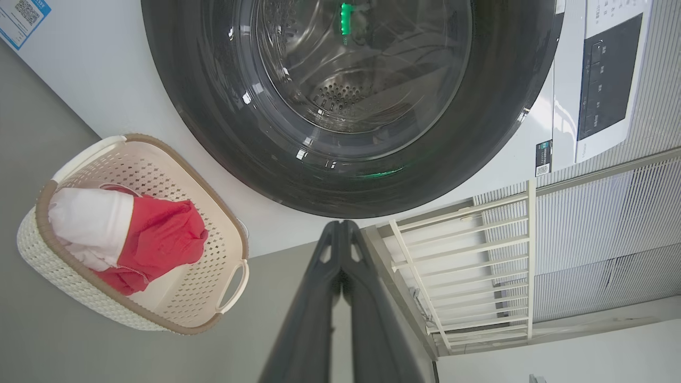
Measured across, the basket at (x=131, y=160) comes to 28.2 cm.
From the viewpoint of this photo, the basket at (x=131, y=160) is 38.9 cm away.
